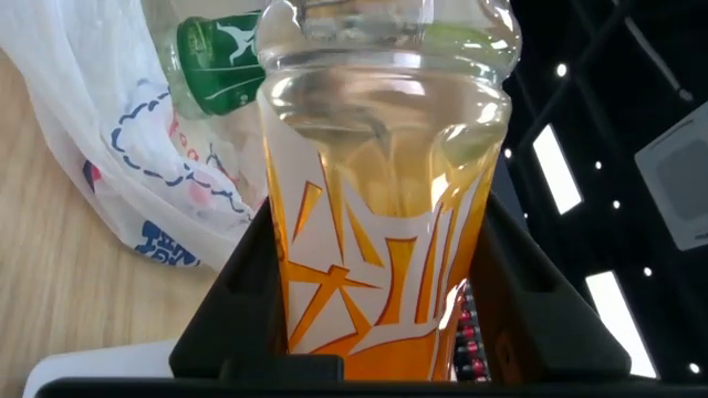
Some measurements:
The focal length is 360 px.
| pixel 104,188 depth | 6 inches |
| farther of pixel 107,314 and pixel 197,45 | Pixel 197,45 |
| estimated depth of pixel 240,59 | 10 inches |
| greater camera distance (pixel 18,45, pixel 298,322) | Pixel 18,45 |
